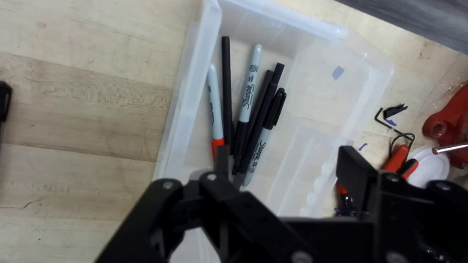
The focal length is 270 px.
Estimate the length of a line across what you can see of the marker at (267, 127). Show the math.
Actual size ≈ 13.4 cm
Endpoints: (245, 186), (283, 88)
Apparent size = √((283 - 245)² + (186 - 88)²) = 105 px
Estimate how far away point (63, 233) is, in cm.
32.8
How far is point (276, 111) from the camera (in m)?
0.314
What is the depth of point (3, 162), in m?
0.277
